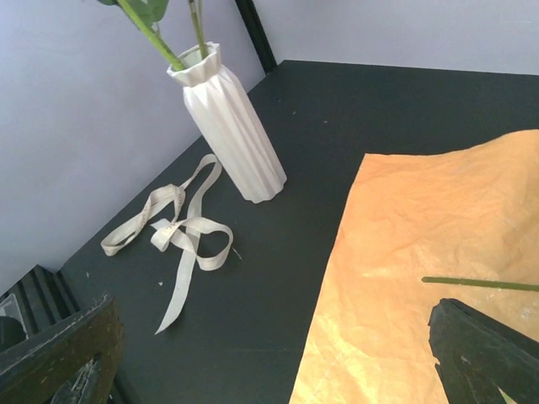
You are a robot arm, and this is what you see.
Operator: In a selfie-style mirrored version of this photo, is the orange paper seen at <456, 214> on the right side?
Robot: no
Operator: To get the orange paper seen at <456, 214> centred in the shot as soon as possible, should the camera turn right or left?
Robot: right
